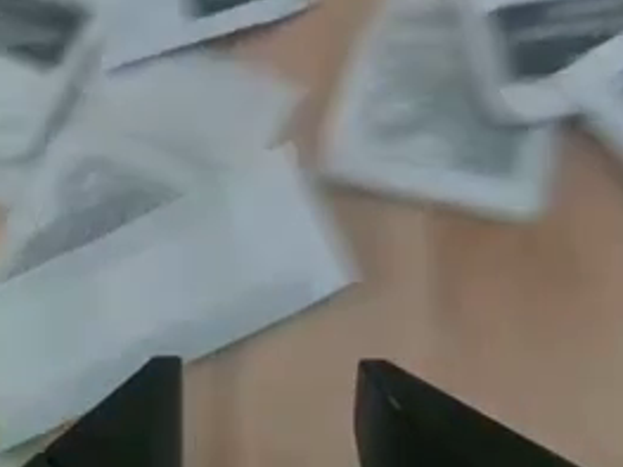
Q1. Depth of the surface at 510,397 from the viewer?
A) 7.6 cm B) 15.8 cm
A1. B

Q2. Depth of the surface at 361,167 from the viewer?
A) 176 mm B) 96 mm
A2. A

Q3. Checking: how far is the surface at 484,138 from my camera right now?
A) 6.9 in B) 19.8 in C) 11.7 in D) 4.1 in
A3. A

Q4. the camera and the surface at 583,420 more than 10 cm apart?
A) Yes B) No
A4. A

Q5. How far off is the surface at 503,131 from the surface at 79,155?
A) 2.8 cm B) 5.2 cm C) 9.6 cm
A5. C

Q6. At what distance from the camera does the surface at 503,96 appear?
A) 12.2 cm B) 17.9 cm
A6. B

